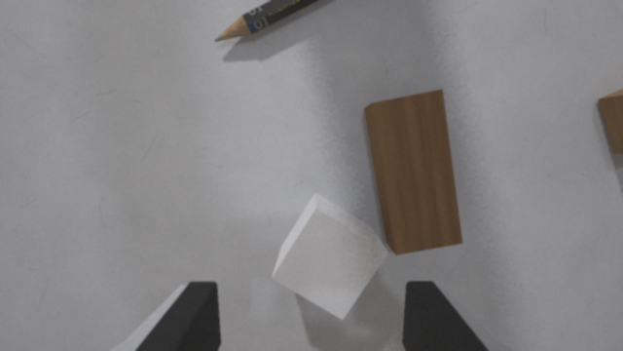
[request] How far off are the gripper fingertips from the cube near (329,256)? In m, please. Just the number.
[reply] 0.027
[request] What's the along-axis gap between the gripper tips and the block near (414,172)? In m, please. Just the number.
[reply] 0.045
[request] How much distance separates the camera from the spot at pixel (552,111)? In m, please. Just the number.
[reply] 0.127
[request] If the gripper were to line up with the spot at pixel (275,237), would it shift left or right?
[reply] left
